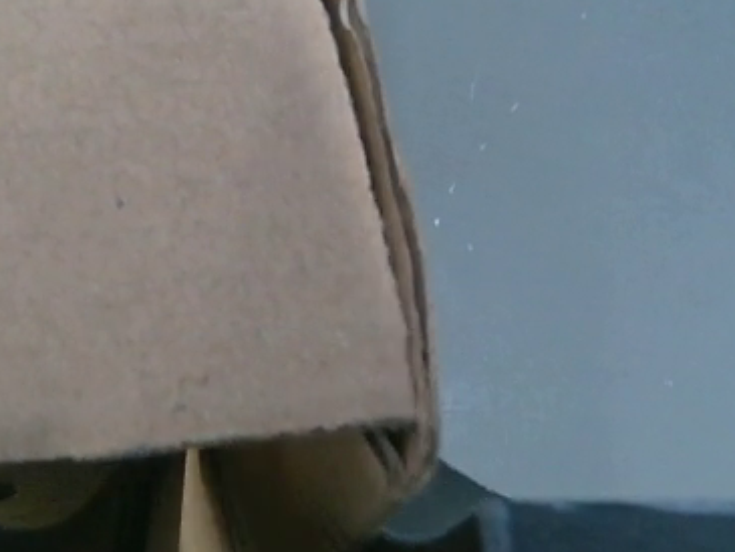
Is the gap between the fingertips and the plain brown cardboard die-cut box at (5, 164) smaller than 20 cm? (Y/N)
Y

